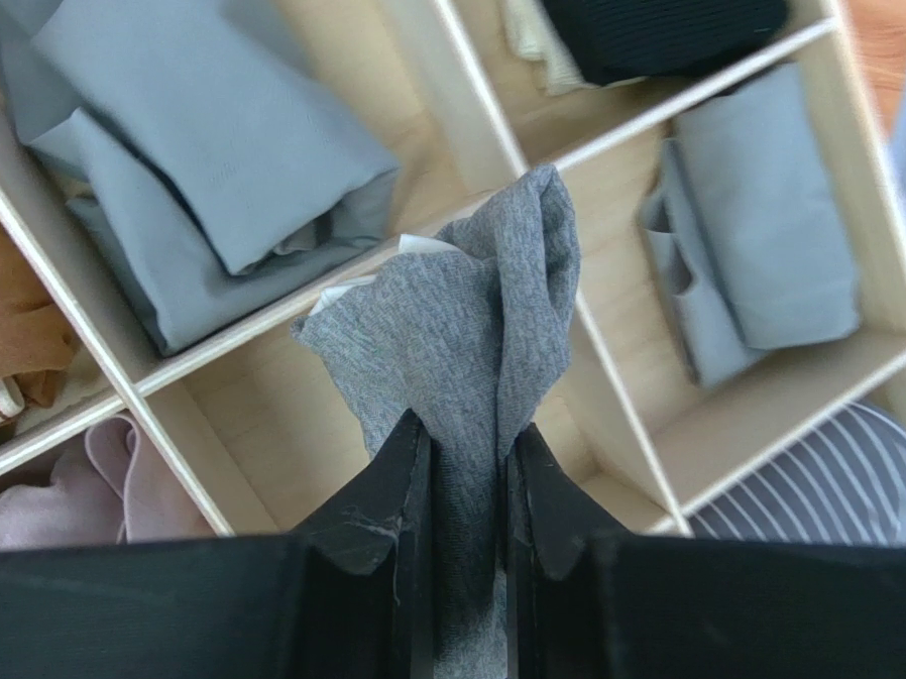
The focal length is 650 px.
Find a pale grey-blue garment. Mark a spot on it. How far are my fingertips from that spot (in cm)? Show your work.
Where the fingertips would meet: at (476, 436), depth ≈ 14.9 cm
Pale grey-blue garment: at (171, 107), depth ≈ 15.6 cm
Ahead = object depth − fingertip depth = 15.6 − 14.9 = 0.7 cm
Right of the fingertips ≈ -7.4 cm
Down from the fingertips ≈ -7.8 cm
Distance = √(ahead² + right² + down²) = √(0.7² + (-7.4)² + (-7.8)²) = 10.8 cm
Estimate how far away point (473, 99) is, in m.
0.168
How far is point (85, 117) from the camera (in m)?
0.151
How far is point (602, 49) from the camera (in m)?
0.177
